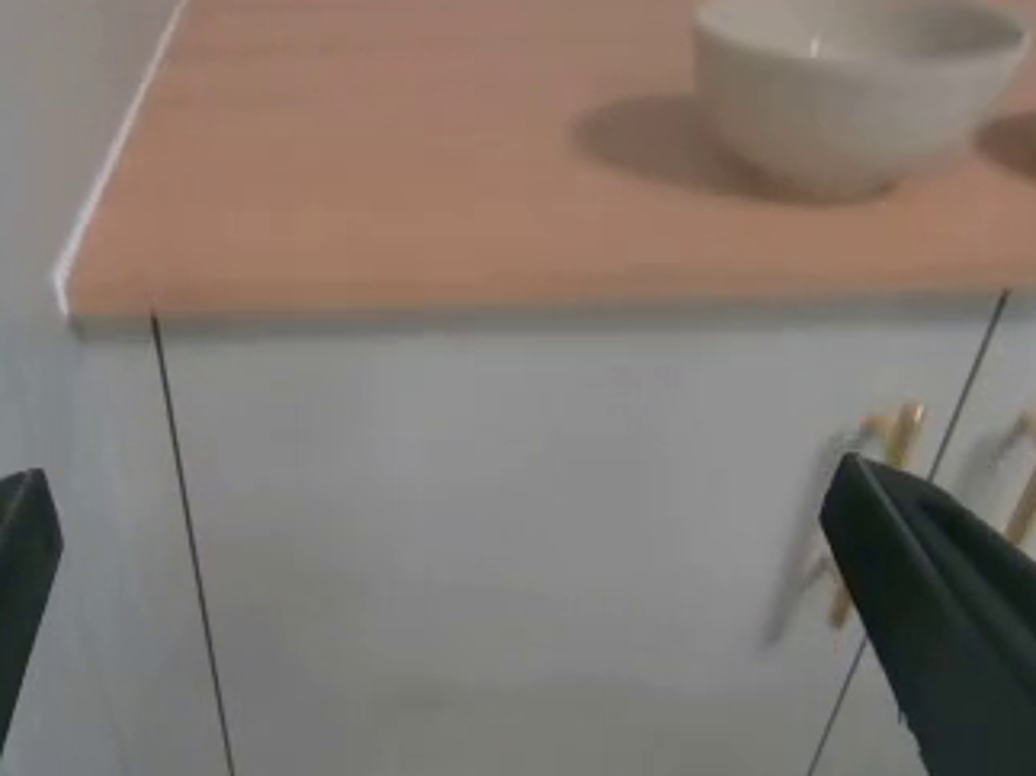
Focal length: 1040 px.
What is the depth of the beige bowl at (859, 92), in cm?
43.3
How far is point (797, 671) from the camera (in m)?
0.638
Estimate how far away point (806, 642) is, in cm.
62.0
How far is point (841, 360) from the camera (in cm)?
47.7
